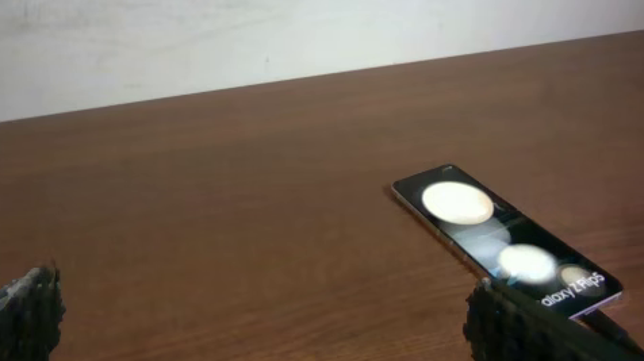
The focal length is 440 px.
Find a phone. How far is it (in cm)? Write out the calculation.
Location: (498, 239)
Edges: (409, 177), (594, 307)
Apparent size = √((594 - 409)² + (307 - 177)²) = 226 px
Actual size ≈ 16.5 cm
Depth = focal length · actual size / apparent size = 440 · 16.5 / 226 = 32.1 cm
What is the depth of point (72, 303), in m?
0.313
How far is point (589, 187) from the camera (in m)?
0.384
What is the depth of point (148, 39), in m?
0.572
